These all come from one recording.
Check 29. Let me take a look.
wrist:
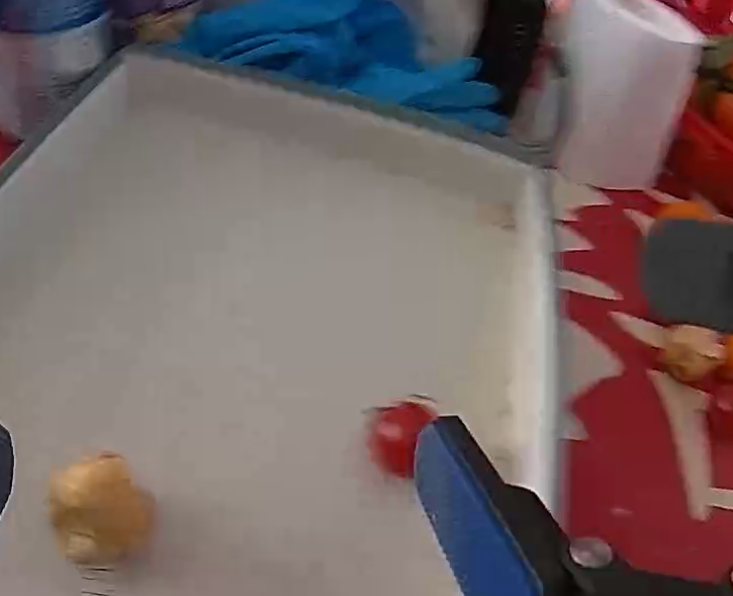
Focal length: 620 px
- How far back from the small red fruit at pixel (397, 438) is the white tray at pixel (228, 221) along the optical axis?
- approx. 2.6 in
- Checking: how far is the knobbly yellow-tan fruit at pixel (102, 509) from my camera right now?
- approx. 5.6 in
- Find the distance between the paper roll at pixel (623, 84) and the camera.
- approx. 11.6 in
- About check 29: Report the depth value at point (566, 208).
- approx. 12.6 in
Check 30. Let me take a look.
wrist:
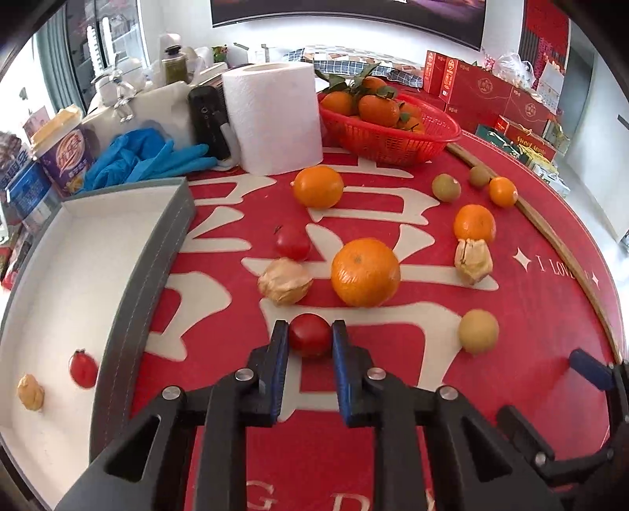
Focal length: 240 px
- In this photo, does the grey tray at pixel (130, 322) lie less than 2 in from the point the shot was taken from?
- no
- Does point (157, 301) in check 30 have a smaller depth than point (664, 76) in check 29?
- yes
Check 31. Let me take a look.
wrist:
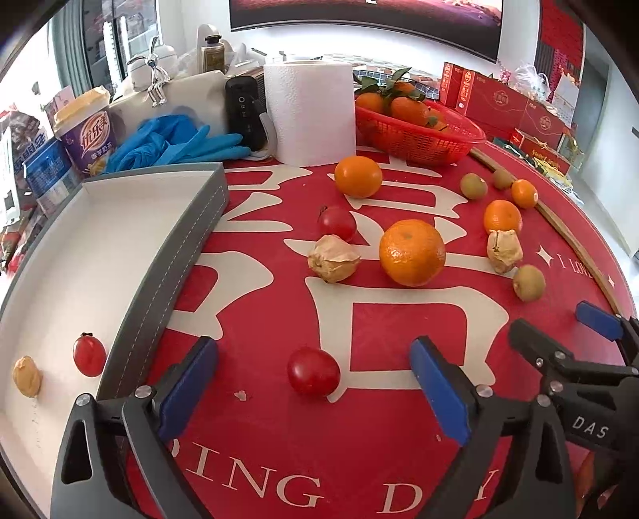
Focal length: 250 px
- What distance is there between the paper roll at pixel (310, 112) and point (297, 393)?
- approx. 7.9 in
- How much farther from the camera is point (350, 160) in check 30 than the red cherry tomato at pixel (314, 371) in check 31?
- 5.2 in
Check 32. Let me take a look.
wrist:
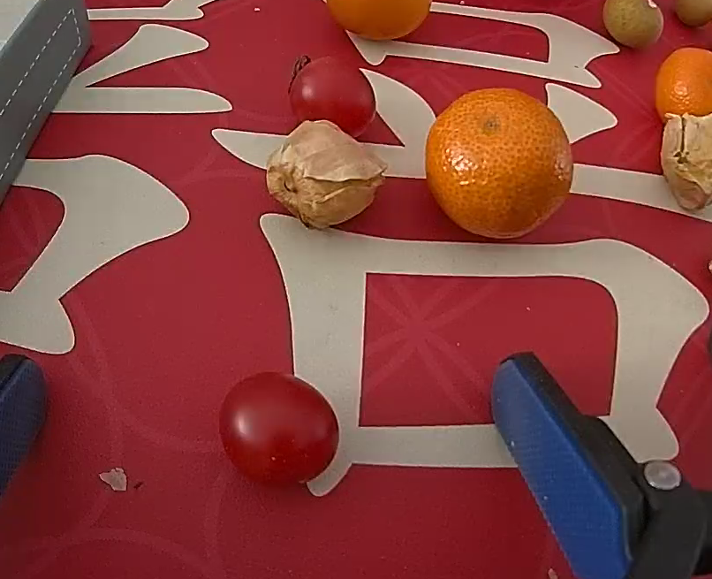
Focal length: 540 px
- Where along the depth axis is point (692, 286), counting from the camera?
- approx. 5.7 in
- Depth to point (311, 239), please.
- approx. 5.3 in
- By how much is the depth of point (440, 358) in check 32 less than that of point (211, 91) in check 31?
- 2.0 in
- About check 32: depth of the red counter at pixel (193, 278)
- approx. 5.0 in
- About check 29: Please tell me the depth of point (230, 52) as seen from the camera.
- approx. 11.5 in
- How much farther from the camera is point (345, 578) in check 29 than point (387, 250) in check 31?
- 1.7 in
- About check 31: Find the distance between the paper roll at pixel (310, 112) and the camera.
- approx. 6.8 in
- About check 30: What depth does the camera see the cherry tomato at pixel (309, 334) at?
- approx. 4.4 in
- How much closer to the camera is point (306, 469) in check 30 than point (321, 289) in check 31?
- 1.9 in
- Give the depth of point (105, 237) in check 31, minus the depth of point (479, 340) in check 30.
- 2.2 in
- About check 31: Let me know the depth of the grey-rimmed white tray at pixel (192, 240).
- approx. 5.4 in
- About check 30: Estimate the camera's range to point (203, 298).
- approx. 5.6 in
